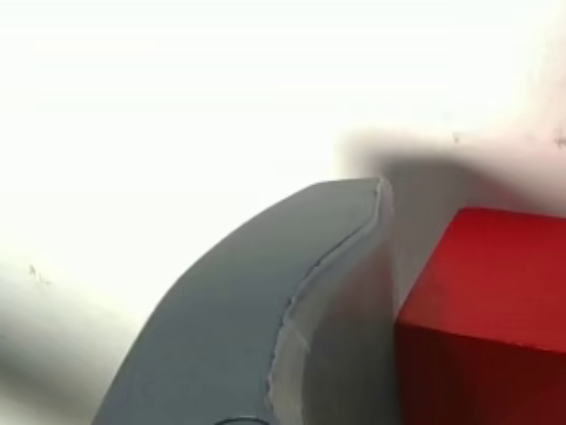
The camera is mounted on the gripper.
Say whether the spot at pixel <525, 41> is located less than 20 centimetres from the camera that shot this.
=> yes
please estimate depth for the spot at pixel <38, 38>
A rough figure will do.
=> 18 centimetres
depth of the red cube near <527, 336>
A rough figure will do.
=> 11 centimetres
